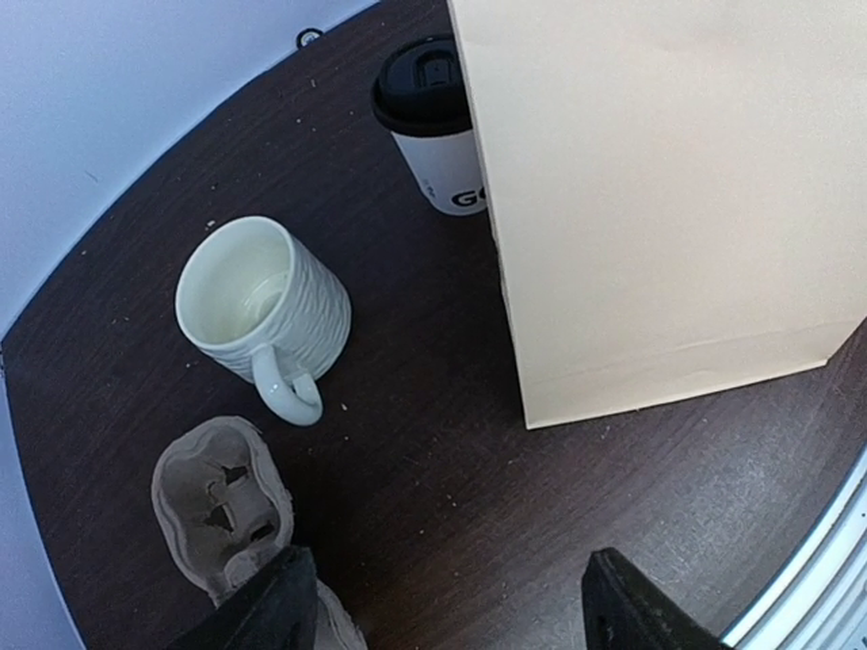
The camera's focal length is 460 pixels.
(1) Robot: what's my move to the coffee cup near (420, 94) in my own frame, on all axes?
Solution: 1.7 cm left, 11.7 cm up and 20.6 cm forward from the fingertips.
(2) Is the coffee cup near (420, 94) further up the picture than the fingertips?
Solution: Yes.
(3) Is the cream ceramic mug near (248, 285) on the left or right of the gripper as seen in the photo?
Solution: Confirmed: left.
